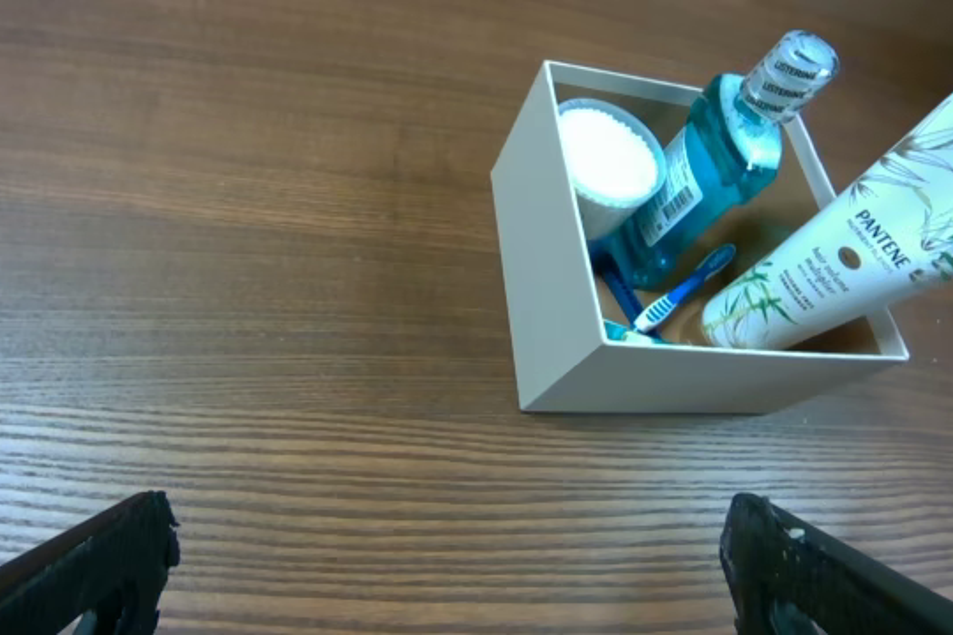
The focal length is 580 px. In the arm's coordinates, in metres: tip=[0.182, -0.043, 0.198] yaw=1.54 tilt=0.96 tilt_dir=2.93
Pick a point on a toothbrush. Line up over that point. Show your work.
Toothbrush: at (719, 258)
Where the gripper would land: (341, 583)
Offset right in the picture ≈ 0.232 m
Offset up in the picture ≈ 0.202 m
Picture right, in the arm's axes = (cos(yaw), sin(yaw)) = (cos(1.54), sin(1.54)) = (0.031, 1.000)
Picture up, in the arm's axes = (-sin(yaw), cos(yaw)) = (-1.000, 0.031)
Move = offset right * picture right + offset up * picture up = 0.232 * (0.031, 1.000) + 0.202 * (-1.000, 0.031) = (-0.195, 0.238) m
New position = tip + move = (0.182, -0.043) + (-0.195, 0.238) = (-0.013, 0.195) m
Distance to move = sqrt((-0.195)^2 + 0.238^2) = 0.308 m
Lined up before moving (within 0.02 m)? 0.308 >= 0.02, so no
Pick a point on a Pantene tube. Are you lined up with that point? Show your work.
Pantene tube: at (915, 230)
Where the gripper would land: (341, 583)
Offset right in the picture ≈ 0.236 m
Offset up in the picture ≈ 0.144 m
Picture right, in the arm's axes = (cos(yaw), sin(yaw)) = (cos(1.54), sin(1.54)) = (0.031, 1.000)
Picture up, in the arm's axes = (-sin(yaw), cos(yaw)) = (-1.000, 0.031)
Move = offset right * picture right + offset up * picture up = 0.236 * (0.031, 1.000) + 0.144 * (-1.000, 0.031) = (-0.137, 0.240) m
New position = tip + move = (0.182, -0.043) + (-0.137, 0.240) = (0.045, 0.197) m
Distance to move = sqrt((-0.137)^2 + 0.240^2) = 0.276 m
Lined up (within 0.02 m)? 0.276 >= 0.02, so no
